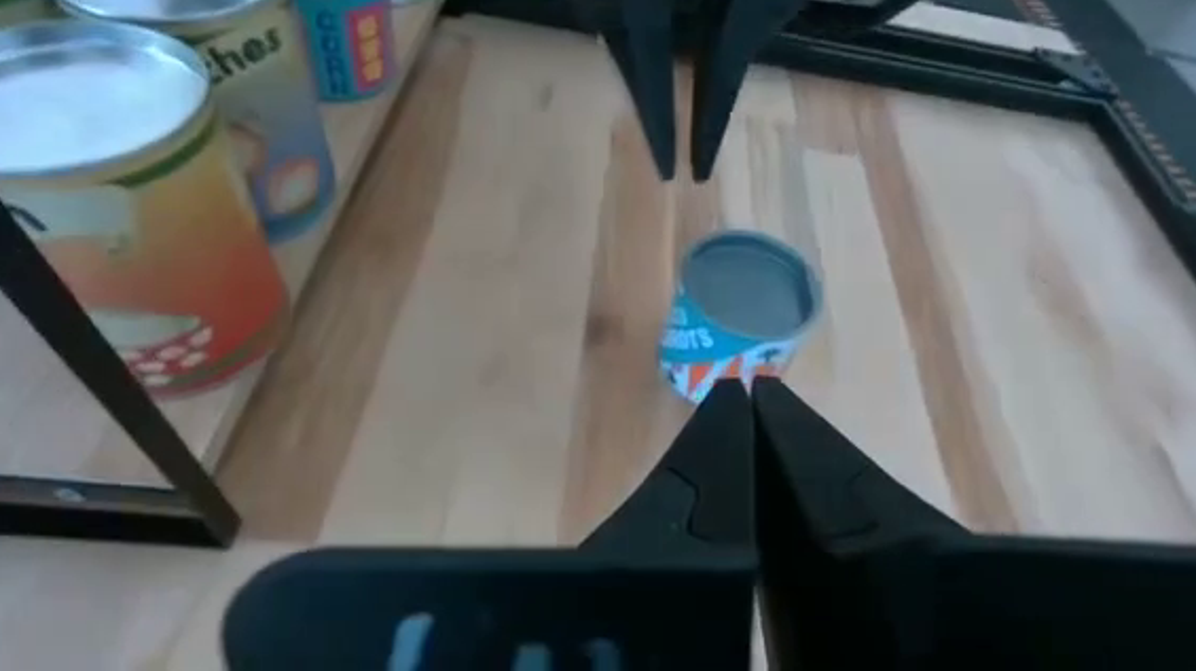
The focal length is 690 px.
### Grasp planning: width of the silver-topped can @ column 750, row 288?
about 5.4 cm

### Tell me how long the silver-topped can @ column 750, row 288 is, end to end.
about 8.2 cm

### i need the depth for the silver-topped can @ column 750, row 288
about 30.2 cm

